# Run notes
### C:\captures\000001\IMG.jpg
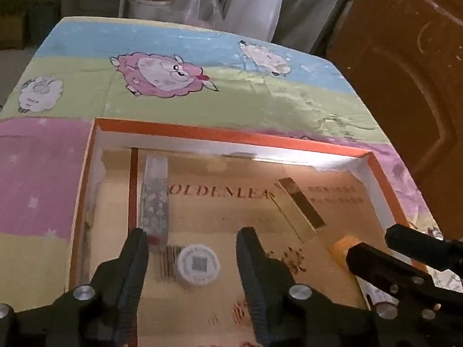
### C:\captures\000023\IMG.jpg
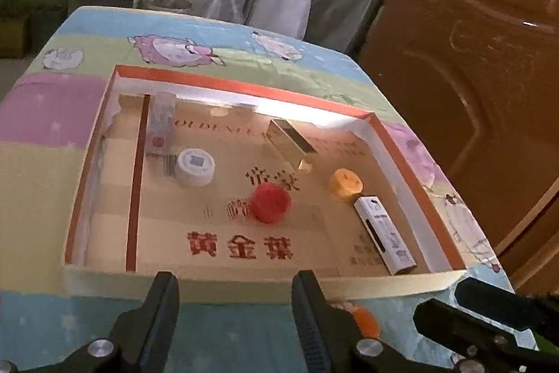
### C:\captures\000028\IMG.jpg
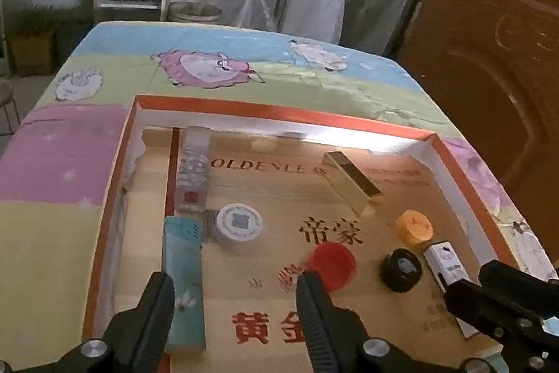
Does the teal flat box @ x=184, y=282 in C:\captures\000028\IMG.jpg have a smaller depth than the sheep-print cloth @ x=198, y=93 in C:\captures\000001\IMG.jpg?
Yes
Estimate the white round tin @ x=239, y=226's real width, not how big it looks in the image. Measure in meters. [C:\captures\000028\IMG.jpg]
0.031 m
